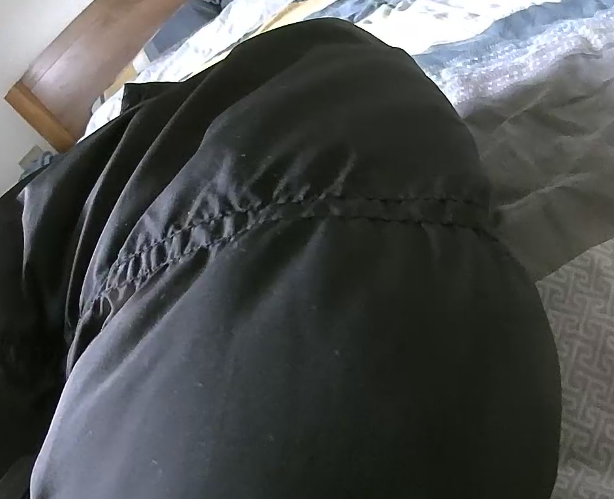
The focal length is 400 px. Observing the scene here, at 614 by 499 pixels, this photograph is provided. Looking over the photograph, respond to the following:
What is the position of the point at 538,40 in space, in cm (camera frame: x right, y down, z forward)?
(17.3, -15.7, 23.1)

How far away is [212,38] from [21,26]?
3.171 ft

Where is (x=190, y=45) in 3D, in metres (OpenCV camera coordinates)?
(-0.356, -0.691, 1.180)

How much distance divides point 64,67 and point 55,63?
5.5 cm

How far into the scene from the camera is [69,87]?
1.45 meters

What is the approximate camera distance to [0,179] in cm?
163.8

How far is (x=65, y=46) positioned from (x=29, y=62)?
201 millimetres

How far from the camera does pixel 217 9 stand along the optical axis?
4.297 ft

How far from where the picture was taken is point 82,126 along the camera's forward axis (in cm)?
155.7

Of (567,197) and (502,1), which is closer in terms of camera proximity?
(567,197)

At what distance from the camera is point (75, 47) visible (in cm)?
135.0

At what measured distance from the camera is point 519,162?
0.539 feet

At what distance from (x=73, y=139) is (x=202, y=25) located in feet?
2.69

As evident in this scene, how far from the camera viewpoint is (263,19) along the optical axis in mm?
1069

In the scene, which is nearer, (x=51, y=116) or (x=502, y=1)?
(x=502, y=1)

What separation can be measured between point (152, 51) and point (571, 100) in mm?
1534

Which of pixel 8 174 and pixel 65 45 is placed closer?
pixel 65 45

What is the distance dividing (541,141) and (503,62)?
0.339 ft

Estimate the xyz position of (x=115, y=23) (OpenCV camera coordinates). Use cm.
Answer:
(-72.9, -95.8, 132.4)

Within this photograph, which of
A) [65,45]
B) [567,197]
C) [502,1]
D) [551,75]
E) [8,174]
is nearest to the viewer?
[567,197]

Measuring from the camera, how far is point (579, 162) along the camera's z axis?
0.473ft

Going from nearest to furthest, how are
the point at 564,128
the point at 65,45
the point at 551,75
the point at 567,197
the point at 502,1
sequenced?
1. the point at 567,197
2. the point at 564,128
3. the point at 551,75
4. the point at 502,1
5. the point at 65,45

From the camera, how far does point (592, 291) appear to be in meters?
0.11
